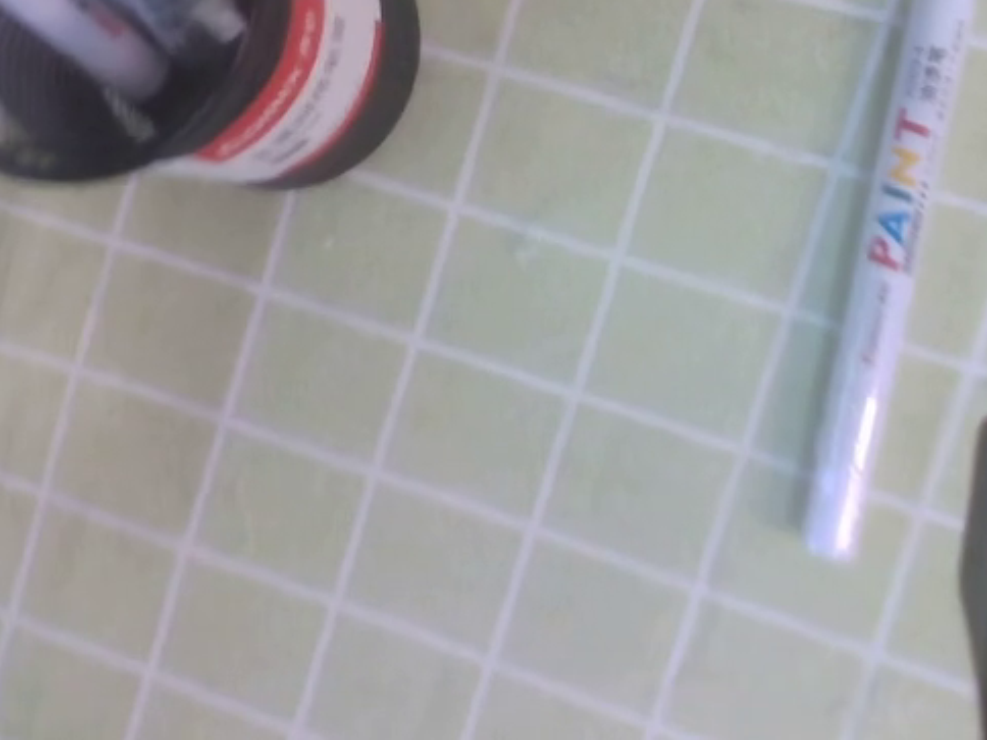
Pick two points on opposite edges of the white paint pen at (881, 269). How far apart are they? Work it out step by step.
Real span ≈ 1.5 cm
Endpoints: (856, 264), (914, 277)
Apparent span = √((914 − 856)² + (277 − 264)²) = 59 px
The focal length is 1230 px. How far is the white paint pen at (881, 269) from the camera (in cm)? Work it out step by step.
Depth = focal length × real span / apparent span = 1230 × 1.5 / 59 = 31.3 cm
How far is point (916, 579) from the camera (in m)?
0.320
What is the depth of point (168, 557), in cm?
36.2
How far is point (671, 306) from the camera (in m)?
0.330
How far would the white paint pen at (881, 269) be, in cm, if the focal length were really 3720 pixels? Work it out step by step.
Depth = focal length × real span / apparent span = 3720 × 1.5 / 59 = 94.6 cm
